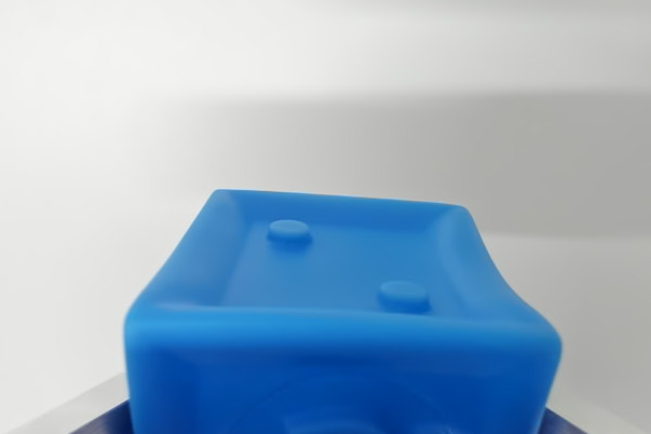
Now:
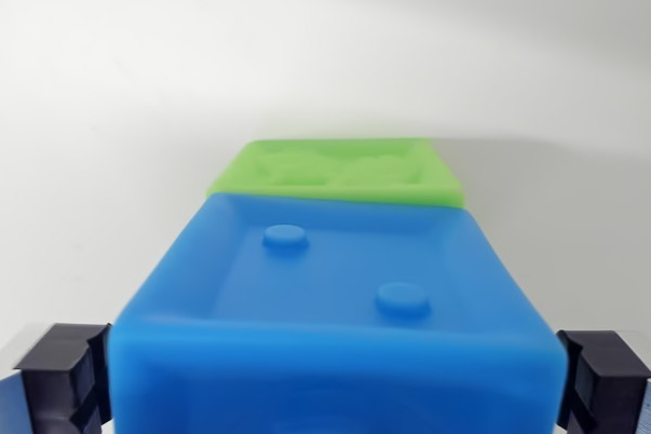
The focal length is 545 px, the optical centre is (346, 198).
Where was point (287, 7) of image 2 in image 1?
out of view
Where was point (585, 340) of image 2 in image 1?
out of view
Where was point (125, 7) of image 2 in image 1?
out of view
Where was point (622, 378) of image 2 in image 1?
out of view
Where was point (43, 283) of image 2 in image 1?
out of view
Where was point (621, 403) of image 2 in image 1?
out of view
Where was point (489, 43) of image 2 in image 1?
out of view
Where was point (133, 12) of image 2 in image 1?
out of view
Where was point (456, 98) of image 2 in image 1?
out of view
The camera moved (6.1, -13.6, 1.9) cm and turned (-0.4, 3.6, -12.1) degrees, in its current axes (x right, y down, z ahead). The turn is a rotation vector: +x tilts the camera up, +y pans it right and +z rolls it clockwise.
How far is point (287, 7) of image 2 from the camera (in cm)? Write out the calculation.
In image 1: out of view, so can't triangulate
Estimated depth ≈ 14.9 cm
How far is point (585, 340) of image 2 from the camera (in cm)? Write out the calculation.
In image 1: out of view, so can't triangulate
Estimated depth ≈ 10.6 cm
